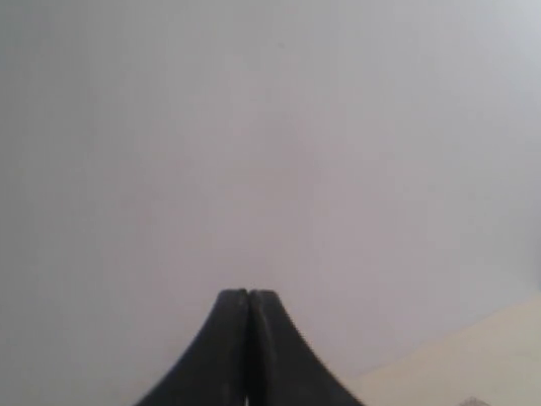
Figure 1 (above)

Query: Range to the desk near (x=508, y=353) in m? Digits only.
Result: 0.866
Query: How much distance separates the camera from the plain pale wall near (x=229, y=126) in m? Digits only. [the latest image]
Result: 0.631
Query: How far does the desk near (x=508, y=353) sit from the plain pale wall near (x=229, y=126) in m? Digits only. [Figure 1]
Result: 0.615
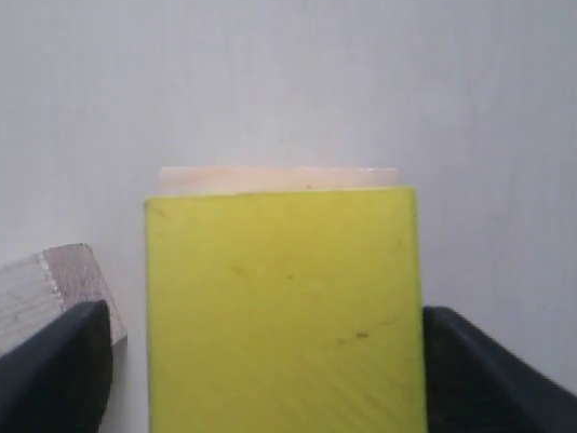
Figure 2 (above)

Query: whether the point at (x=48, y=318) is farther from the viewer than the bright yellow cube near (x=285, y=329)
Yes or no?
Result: Yes.
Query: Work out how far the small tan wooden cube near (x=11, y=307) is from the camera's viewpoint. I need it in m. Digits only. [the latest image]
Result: 0.204
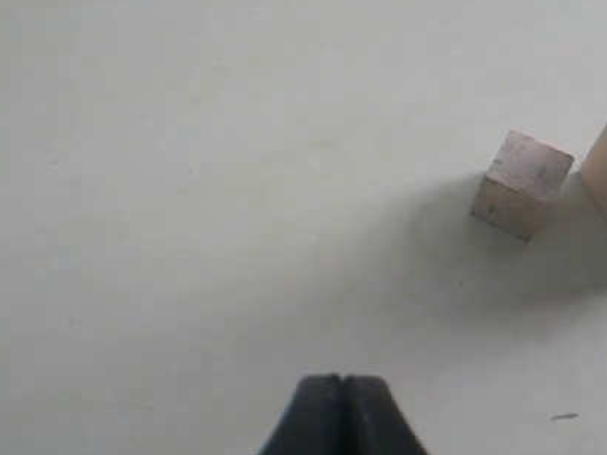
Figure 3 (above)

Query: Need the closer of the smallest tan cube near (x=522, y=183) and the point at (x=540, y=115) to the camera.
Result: smallest tan cube near (x=522, y=183)
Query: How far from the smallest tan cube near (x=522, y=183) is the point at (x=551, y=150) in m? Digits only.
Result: 0.029
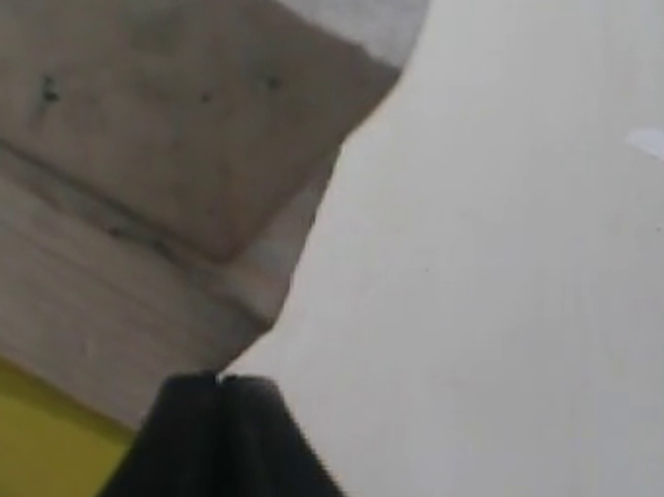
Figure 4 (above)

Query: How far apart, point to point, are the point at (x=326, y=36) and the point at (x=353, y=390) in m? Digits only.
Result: 0.272
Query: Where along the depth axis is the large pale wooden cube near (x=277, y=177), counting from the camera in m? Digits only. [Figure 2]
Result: 0.177
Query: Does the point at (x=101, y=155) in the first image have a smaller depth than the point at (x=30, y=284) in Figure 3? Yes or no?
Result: No.
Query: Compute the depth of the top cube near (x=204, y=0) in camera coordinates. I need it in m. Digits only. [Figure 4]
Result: 0.081
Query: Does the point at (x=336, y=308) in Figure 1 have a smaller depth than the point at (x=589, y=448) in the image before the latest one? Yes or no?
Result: No.
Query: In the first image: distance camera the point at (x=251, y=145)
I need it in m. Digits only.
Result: 0.652
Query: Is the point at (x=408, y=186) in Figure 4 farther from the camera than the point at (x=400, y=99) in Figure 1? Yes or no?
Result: No.
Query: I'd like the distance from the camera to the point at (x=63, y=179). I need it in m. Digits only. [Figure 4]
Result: 0.106
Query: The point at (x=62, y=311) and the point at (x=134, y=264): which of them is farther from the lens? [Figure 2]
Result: point at (x=134, y=264)
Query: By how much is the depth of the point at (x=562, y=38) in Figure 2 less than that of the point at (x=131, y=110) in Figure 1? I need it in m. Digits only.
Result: 0.315
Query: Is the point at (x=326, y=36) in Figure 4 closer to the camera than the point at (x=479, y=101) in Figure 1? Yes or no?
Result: Yes.
